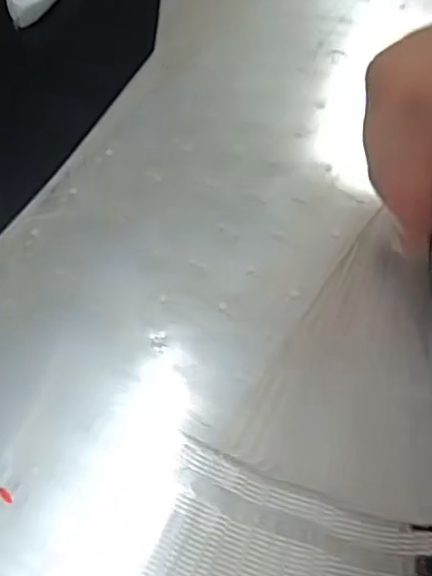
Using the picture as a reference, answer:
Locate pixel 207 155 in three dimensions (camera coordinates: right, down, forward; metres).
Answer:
(-0.004, -0.051, 0.256)

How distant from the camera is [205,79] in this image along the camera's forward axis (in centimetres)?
27.3

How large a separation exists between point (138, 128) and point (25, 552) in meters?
0.163

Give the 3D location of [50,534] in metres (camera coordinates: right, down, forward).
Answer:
(-0.050, 0.074, 0.187)

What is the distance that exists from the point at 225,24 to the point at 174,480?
203 millimetres

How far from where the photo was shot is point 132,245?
238mm

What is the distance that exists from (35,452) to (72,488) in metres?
0.017

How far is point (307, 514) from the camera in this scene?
0.634 feet

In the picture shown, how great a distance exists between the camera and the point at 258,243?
0.779 ft

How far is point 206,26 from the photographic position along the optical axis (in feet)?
0.958

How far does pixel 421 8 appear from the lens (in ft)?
1.011

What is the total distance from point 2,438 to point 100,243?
0.078m

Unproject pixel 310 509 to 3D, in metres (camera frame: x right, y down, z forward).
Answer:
(0.028, 0.068, 0.194)

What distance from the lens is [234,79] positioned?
0.273m

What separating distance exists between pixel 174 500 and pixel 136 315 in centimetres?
6.5

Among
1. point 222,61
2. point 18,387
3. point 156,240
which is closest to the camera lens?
point 18,387

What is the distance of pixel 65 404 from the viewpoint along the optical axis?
209mm

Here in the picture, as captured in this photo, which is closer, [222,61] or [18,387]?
[18,387]

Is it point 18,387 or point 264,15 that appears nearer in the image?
point 18,387

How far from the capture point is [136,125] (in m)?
0.261

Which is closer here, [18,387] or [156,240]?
[18,387]

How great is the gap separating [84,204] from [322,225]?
0.090 meters

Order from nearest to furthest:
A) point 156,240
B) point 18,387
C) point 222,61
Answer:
point 18,387
point 156,240
point 222,61
